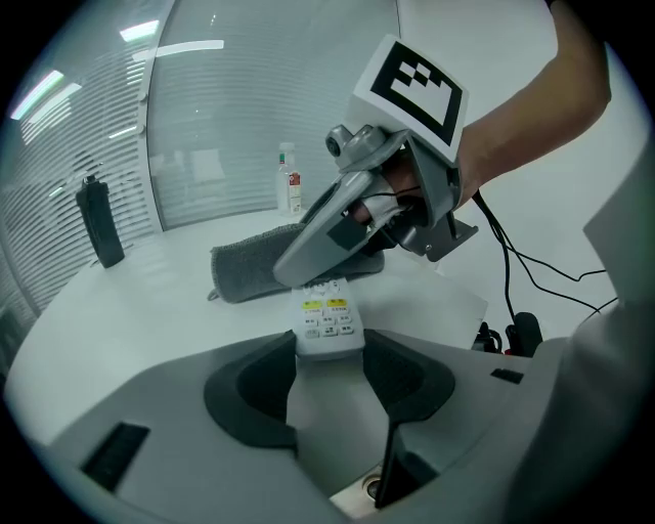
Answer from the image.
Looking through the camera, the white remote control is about 101 mm away.
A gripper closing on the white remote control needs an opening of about 46 mm.
